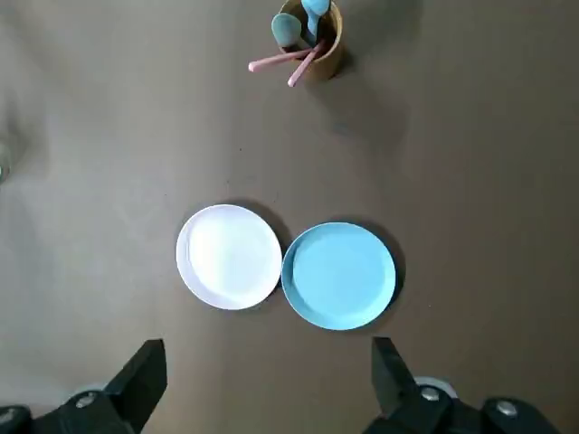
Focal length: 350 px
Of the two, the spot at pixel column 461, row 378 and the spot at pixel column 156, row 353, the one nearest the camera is the spot at pixel column 156, row 353.
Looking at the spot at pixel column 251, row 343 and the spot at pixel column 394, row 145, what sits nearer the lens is the spot at pixel column 394, row 145.
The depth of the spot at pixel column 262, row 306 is 61.6 centimetres.
